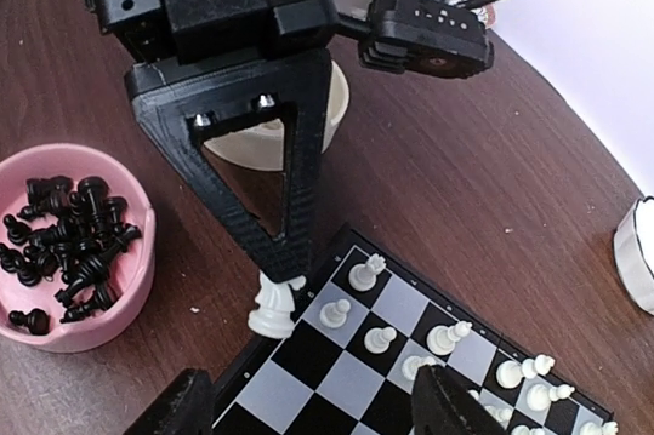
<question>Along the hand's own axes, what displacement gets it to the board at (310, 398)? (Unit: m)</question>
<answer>left by 0.000 m / down by 0.111 m / forward by 0.074 m</answer>
